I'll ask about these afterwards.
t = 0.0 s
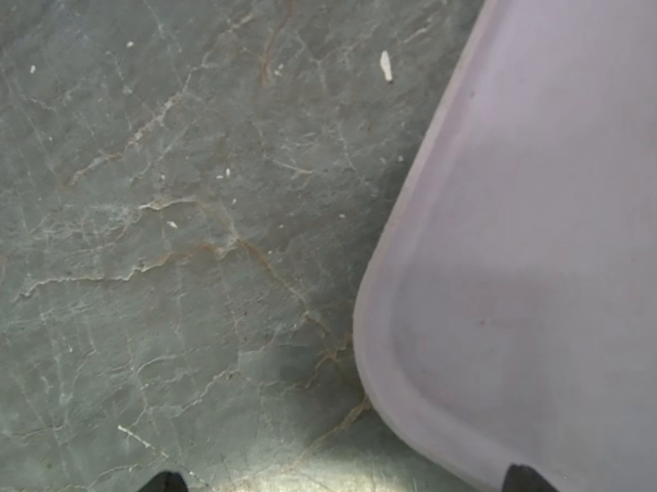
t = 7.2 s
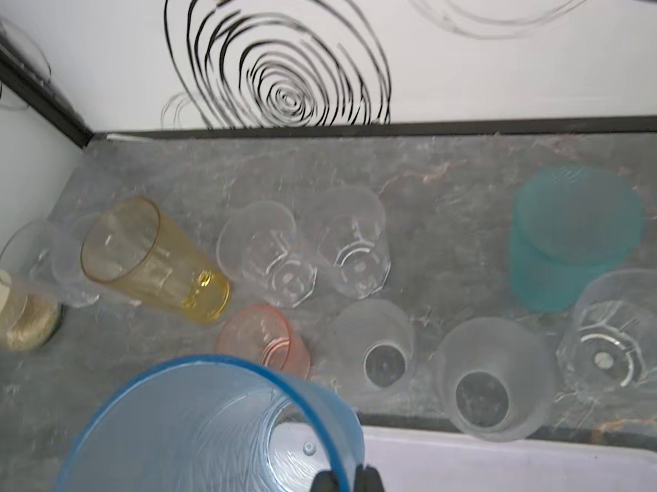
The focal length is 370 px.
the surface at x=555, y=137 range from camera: 418 mm
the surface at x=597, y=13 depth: 359 mm
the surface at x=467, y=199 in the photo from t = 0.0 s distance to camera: 110 mm
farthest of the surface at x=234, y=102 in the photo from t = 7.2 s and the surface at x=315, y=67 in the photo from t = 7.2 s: The surface at x=234, y=102 in the photo from t = 7.2 s
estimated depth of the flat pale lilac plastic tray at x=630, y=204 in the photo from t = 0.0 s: 98 mm
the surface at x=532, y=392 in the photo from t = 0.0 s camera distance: 102 mm
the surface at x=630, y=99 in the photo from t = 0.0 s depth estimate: 99 mm
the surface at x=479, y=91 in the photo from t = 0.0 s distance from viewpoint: 111 mm
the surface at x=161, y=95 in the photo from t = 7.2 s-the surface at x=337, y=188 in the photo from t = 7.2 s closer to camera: The surface at x=337, y=188 in the photo from t = 7.2 s
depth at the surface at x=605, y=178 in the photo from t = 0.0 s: 100 mm
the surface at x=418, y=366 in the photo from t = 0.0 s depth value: 111 mm
